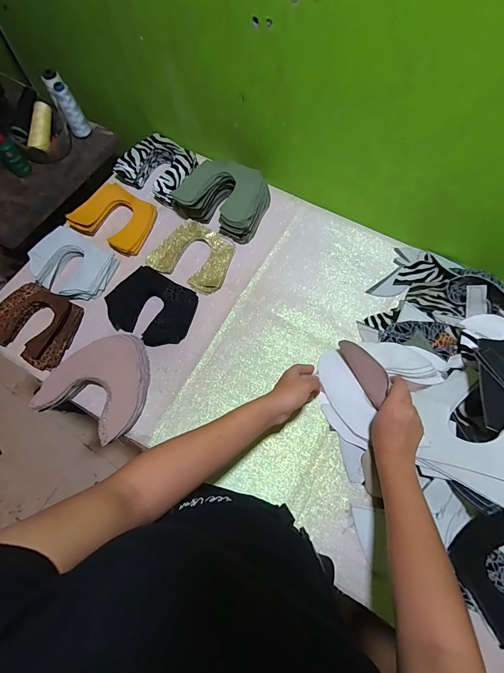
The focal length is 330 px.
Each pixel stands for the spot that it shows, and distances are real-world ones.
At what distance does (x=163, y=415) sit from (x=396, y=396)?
1.239ft

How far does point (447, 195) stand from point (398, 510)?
0.499 m

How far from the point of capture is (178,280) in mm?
665

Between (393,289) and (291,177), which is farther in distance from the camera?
(291,177)

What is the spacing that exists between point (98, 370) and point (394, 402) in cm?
48.5

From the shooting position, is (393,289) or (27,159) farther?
(27,159)

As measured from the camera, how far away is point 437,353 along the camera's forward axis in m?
0.572

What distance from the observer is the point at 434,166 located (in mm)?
538

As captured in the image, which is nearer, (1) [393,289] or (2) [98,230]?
(1) [393,289]

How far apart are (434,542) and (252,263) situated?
53.4 cm

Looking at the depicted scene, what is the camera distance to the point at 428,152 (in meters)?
0.529

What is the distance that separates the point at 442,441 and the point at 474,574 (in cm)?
19.1

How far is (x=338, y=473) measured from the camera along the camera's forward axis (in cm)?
53.6

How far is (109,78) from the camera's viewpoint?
31.30 inches

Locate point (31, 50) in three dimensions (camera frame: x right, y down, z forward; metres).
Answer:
(-0.555, -0.721, 0.839)

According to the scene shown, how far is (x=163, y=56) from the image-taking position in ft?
2.149

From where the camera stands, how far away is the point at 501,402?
45.3 centimetres

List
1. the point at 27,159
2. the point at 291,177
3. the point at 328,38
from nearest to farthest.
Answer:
the point at 328,38 → the point at 291,177 → the point at 27,159

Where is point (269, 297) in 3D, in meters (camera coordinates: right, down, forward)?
(0.034, -0.078, 0.661)

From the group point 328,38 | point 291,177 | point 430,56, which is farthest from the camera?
point 291,177

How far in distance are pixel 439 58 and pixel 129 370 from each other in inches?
24.81

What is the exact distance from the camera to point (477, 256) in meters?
0.628

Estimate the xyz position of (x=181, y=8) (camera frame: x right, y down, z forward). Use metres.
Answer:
(-0.118, -0.549, 0.557)
